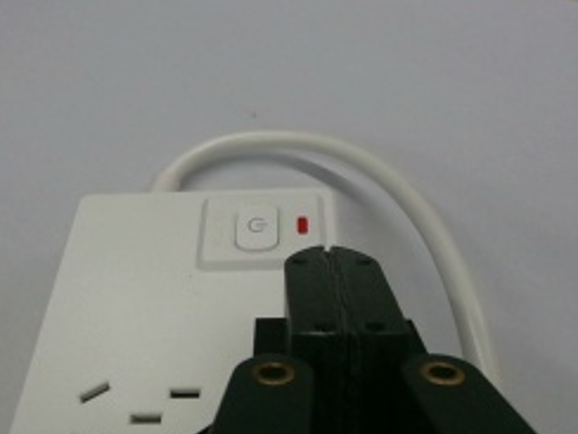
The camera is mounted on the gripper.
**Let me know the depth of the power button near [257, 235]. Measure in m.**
Maybe 0.15 meters.

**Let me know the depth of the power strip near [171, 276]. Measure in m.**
Maybe 0.15 meters.

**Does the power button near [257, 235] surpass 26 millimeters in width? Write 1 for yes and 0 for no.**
0

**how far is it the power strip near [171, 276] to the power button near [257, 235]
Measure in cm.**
Just about 3 centimeters.

